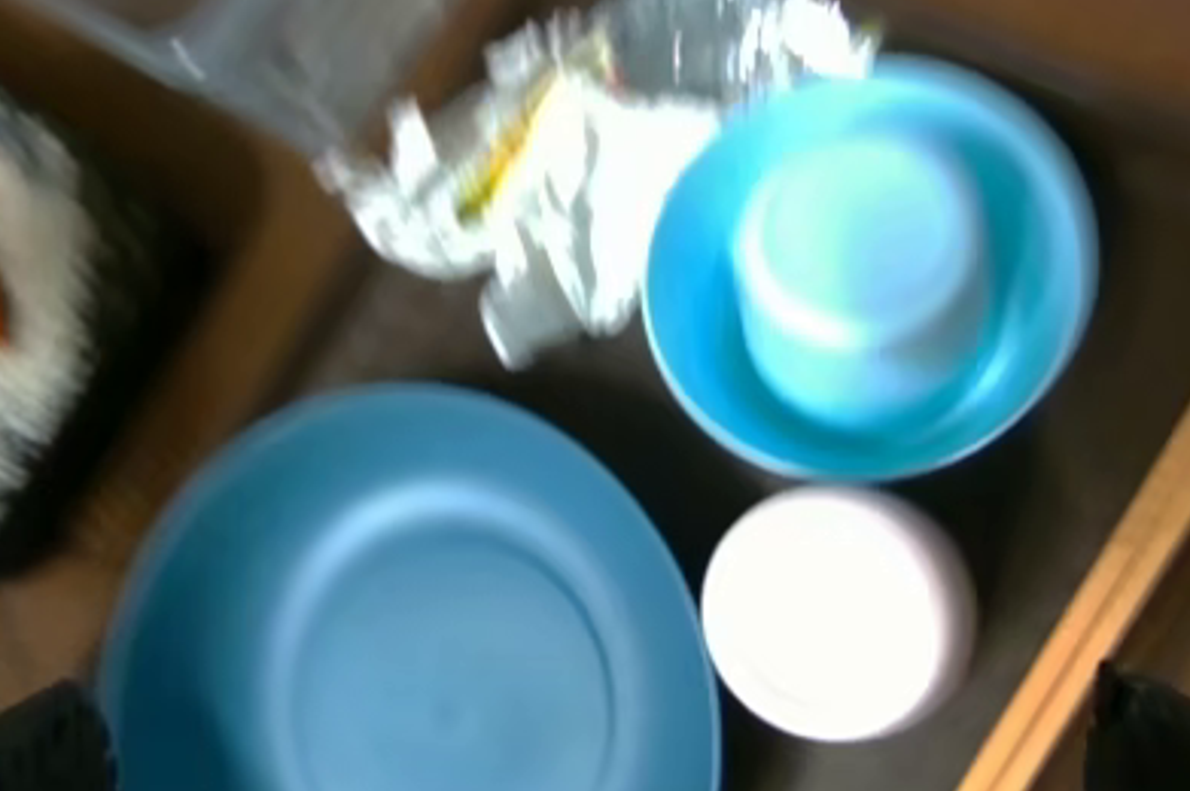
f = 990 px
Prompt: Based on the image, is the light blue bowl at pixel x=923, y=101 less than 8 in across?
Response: Yes.

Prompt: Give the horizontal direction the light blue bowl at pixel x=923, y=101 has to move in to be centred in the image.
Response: Left.

